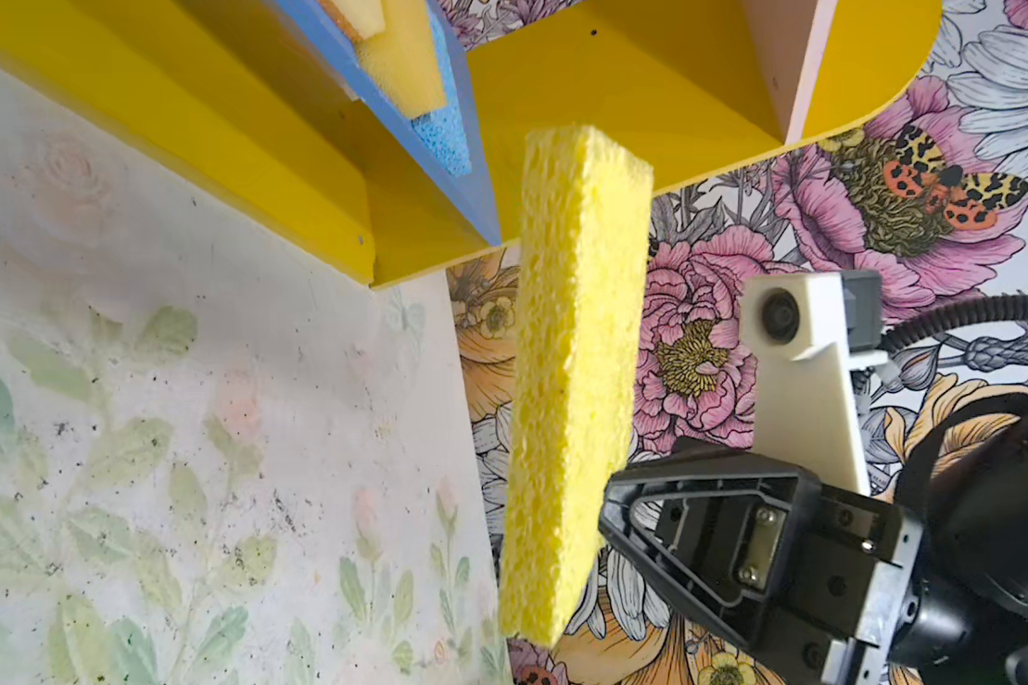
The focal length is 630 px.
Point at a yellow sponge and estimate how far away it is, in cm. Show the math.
Location: (586, 181)
Opposite edges: (547, 642), (592, 128)
Size in the image = sqrt((592 - 547)**2 + (642 - 128)**2) = 516 px
True size ~ 11.8 cm
Depth = focal length * true size / size in the image = 630 * 11.8 / 516 = 14.4 cm
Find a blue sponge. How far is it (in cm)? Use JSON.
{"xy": [437, 127], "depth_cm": 42.0}
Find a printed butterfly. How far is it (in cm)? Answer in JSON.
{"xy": [970, 196], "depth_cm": 76.6}
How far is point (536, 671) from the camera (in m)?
0.836
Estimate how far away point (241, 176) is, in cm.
44.6
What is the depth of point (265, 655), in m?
0.370
